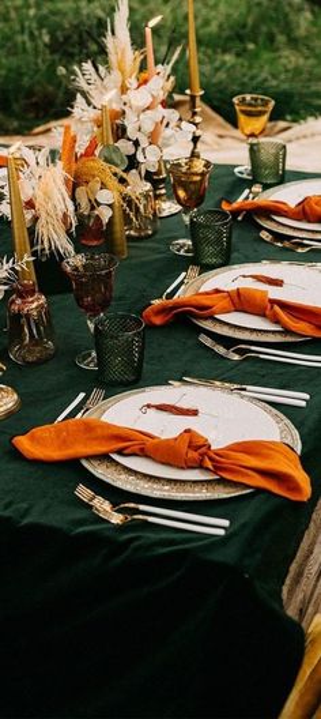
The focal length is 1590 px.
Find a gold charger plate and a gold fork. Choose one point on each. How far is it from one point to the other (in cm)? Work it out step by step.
Gold charger plate: at (176, 486), depth ≈ 231.4 cm
Gold fork: at (146, 508), depth ≈ 228.5 cm
Offset in the image plane ≈ 5.2 cm
Depth offset = 231.4 - 228.5 = 2.9 cm
Straight-line distance = √(offset in the image plane² + depth offset²) = √(5.2² + 2.9²) = 6.0 cm
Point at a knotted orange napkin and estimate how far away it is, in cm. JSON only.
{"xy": [173, 451], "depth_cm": 233.5}
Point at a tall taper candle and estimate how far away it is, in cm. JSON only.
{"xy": [19, 224], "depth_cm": 267.0}
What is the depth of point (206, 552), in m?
2.207
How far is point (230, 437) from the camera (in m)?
2.410
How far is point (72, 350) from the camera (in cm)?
277.2
